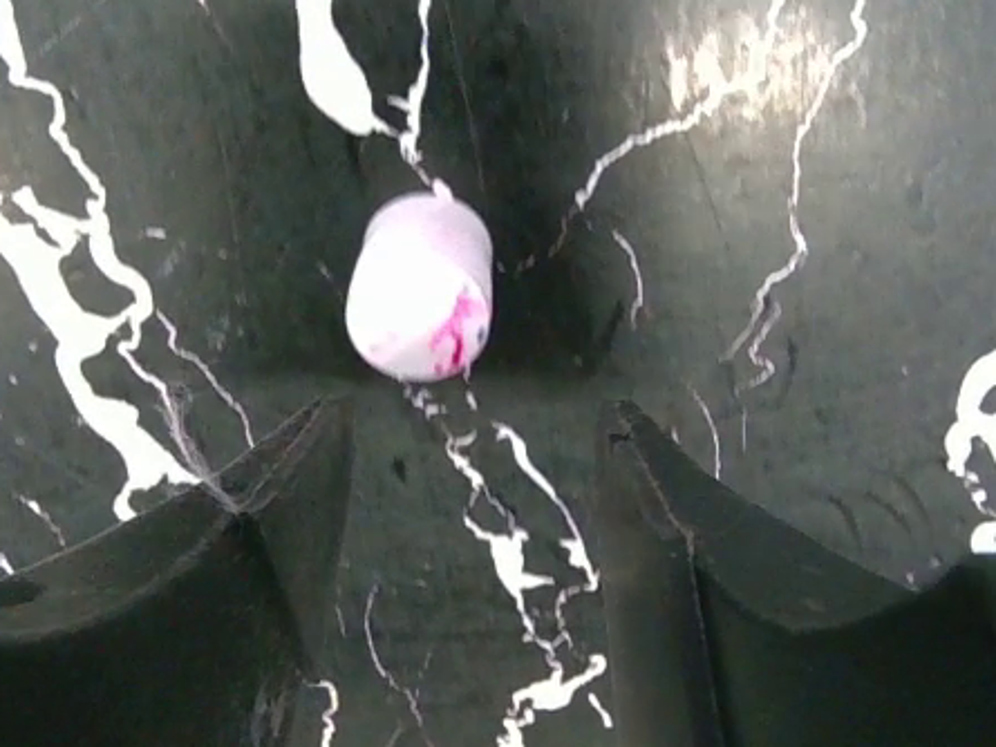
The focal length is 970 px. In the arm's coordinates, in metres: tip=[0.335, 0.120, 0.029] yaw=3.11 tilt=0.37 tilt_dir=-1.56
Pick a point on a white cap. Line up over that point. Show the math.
White cap: at (421, 273)
Spot straight below the gripper: (471, 367)
Gap right in the image ~ -0.006 m
Gap up in the image ~ 0.027 m
Image right, in the arm's axes = (cos(yaw), sin(yaw)) = (cos(3.11), sin(3.11)) = (-1.000, 0.032)
Image up, in the arm's axes = (-sin(yaw), cos(yaw)) = (-0.032, -1.000)
Move = gap right * image right + gap up * image up = -0.006 * (-1.000, 0.032) + 0.027 * (-0.032, -1.000) = (0.005, -0.027) m
New position = tip + move = (0.335, 0.120) + (0.005, -0.027) = (0.340, 0.093) m
Distance to move = sqrt(0.005**2 + (-0.027)**2) = 0.027 m
Lined up before moving (within 0.02 m)? 0.027 >= 0.02, so no
